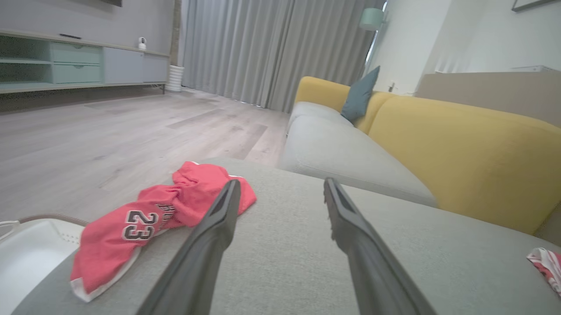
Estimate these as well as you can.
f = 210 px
Does the surface at (235,68) fall at a range of less than 2 metres from the camera? (yes/no)
No.
Could you estimate how far the surface at (179,143) is from the camera? Give it in m.
1.5 metres.
What distance separates the surface at (235,68) from the surface at (80,24)? Give it in m.
2.2 metres.
distance camera the surface at (133,236)
Give it in m.
0.2 metres.
Which is farther out, the surface at (114,258) or the surface at (80,24)?
The surface at (80,24).
In three-dimensional space, how far apart are the surface at (121,104) and the surface at (133,236)? Give it in m.
2.3 metres.
Checking: how far is the surface at (121,104) from my camera right now? Give it in m.
2.0 metres.
